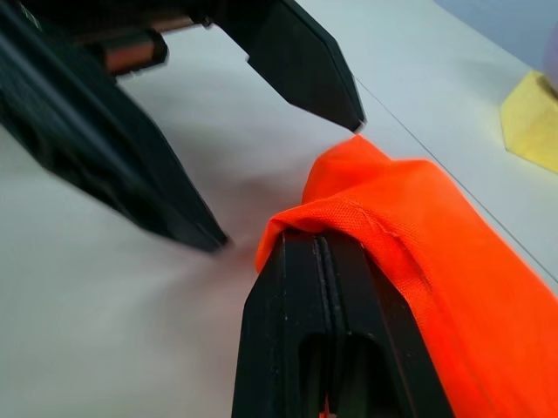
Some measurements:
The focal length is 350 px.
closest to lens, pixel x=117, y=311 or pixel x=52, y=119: Pixel x=52, y=119.
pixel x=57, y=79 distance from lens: 0.06 m.
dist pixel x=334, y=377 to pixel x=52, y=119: 0.07 m.
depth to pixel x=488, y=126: 0.35 m.
